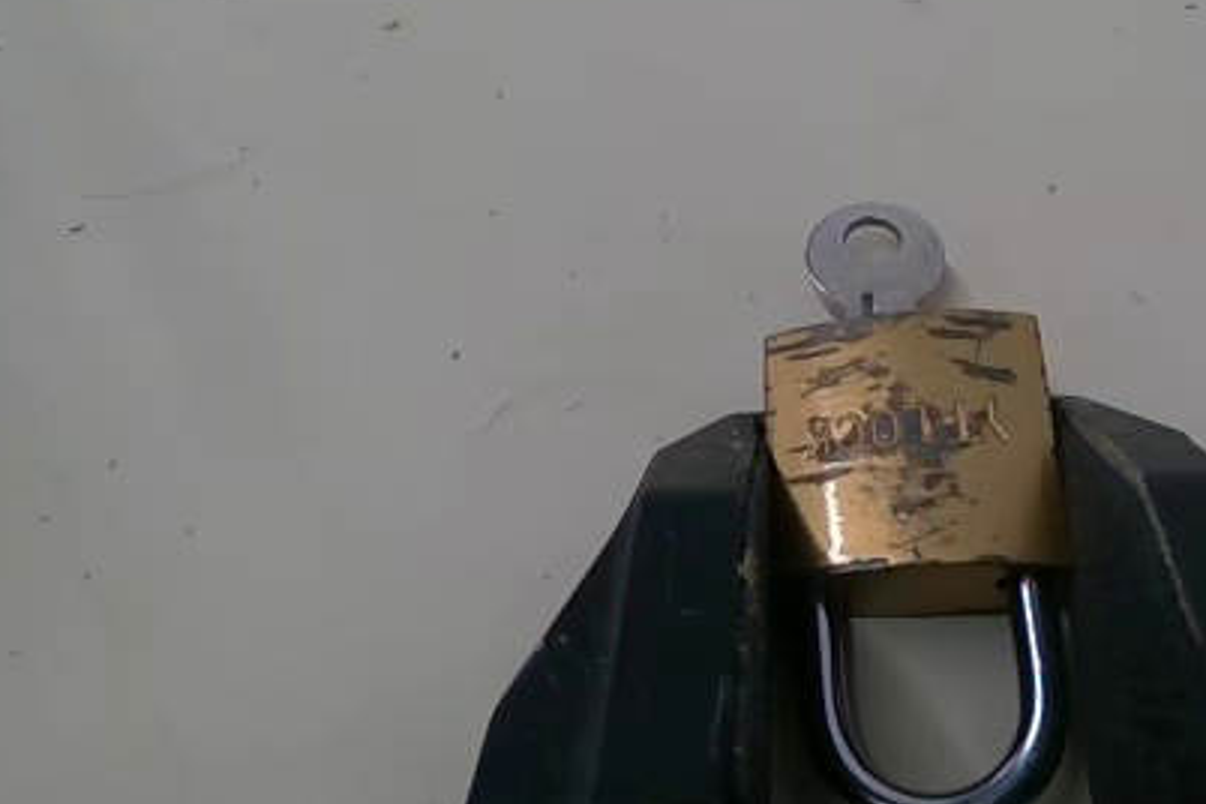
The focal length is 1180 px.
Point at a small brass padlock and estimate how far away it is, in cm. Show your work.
Position in the image: (910, 421)
Endpoints: (783, 536), (1060, 502)
Size in pixels = √((1060 - 783)² + (536 - 502)²) = 279 px
Physical size ≈ 2.2 cm
Depth = focal length × physical size / size in pixels = 1180 × 2.2 / 279 = 9.3 cm
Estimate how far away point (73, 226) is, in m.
0.12
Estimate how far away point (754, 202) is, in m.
0.13
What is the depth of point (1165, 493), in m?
0.08
